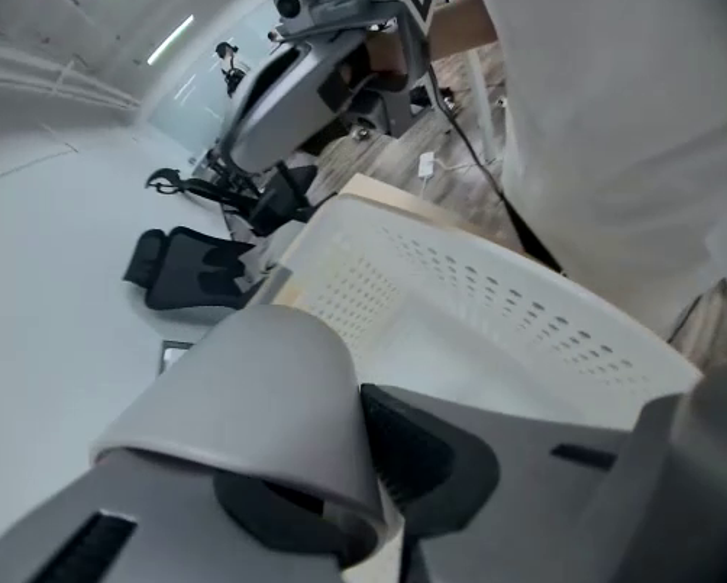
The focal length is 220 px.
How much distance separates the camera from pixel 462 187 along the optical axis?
1.212 meters

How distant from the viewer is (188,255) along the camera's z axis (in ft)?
3.029

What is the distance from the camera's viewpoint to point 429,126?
1.495 metres

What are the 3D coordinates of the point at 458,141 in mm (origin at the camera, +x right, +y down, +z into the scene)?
(705, -1065, 1330)

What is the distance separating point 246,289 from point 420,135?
1.707 metres

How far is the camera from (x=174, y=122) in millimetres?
2909

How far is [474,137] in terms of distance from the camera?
132.9 centimetres

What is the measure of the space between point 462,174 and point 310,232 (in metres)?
1.424

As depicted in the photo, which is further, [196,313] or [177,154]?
[177,154]

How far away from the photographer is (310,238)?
0.659 feet

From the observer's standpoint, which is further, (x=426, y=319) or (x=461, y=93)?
(x=461, y=93)

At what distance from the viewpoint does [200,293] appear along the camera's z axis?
88.8 cm

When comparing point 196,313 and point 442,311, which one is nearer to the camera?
point 442,311

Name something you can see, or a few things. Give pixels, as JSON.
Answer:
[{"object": "cup", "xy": [254, 396]}, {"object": "basket", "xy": [501, 311]}]

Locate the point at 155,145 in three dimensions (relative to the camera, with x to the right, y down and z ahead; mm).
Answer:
(-3637, -2584, 2397)

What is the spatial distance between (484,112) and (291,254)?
4.593 ft

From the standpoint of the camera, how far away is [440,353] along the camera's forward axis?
0.302 metres

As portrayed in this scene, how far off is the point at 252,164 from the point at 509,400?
0.354 m
